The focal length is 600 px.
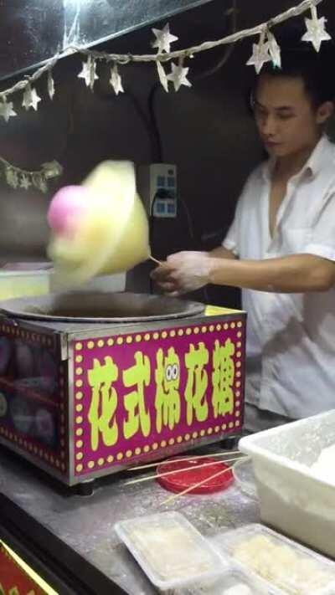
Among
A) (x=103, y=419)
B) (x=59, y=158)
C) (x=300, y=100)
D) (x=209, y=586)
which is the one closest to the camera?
(x=209, y=586)

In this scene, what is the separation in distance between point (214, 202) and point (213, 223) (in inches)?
2.7

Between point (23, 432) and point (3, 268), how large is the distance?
686 mm

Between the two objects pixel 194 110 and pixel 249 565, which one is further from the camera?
pixel 194 110

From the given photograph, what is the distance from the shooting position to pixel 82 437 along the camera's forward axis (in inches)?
35.9

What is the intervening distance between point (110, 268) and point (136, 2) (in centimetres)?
47

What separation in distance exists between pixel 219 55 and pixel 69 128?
52cm

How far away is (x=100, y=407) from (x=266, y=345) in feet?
2.38

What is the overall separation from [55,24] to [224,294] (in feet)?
3.48

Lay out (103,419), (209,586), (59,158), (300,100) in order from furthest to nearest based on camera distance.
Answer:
(59,158) > (300,100) > (103,419) > (209,586)

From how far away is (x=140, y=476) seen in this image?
103 centimetres

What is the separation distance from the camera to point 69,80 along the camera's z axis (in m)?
1.77

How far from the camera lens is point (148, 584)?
710 millimetres

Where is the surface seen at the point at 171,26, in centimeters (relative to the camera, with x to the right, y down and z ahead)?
(1, -61, 135)

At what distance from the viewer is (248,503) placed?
927mm

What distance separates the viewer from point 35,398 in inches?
38.8

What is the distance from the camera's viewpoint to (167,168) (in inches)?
75.8

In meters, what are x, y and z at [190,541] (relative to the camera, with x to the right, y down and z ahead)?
(0.03, 0.31, 0.76)

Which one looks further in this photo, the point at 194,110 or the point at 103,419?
the point at 194,110

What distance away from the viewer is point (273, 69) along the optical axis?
4.69 ft

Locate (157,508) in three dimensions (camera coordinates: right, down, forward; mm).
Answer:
(-15, 320, 914)

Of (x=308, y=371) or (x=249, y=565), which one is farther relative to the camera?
(x=308, y=371)

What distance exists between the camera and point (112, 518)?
881 millimetres
